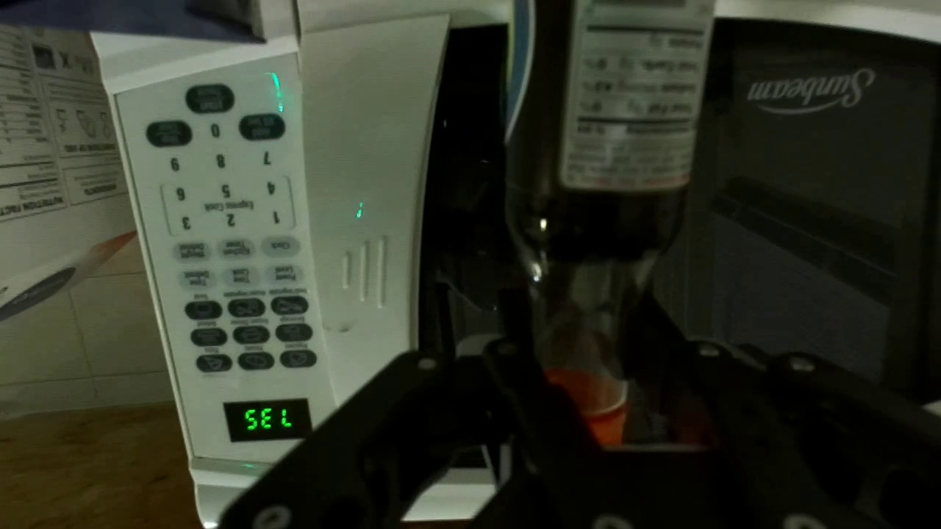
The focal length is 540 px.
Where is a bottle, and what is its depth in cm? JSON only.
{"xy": [609, 74], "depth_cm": 11.7}
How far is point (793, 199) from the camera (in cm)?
22.2
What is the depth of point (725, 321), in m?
0.24
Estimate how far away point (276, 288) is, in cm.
22.7
